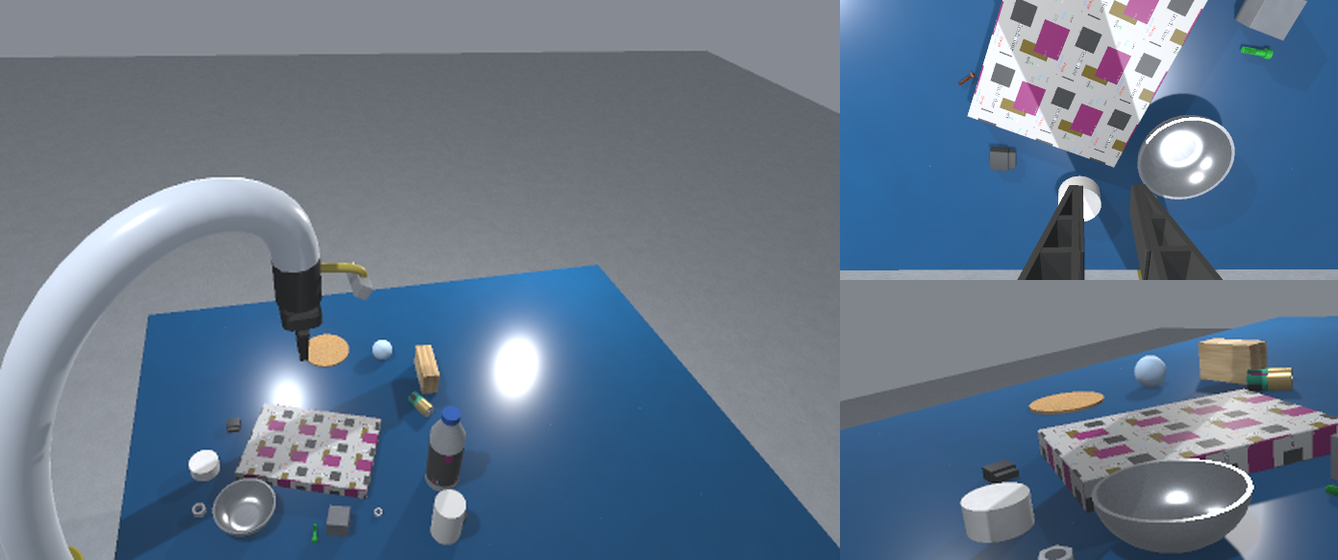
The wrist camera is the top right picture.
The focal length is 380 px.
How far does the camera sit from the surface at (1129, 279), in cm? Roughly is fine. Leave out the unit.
143

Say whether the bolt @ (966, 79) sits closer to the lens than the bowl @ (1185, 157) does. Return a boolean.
True

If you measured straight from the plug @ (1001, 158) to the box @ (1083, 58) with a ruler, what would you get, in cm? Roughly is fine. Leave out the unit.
14

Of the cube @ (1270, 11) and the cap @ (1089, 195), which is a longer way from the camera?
cap

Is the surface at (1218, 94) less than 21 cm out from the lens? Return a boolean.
False

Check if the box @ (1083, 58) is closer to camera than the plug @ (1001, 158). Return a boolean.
True

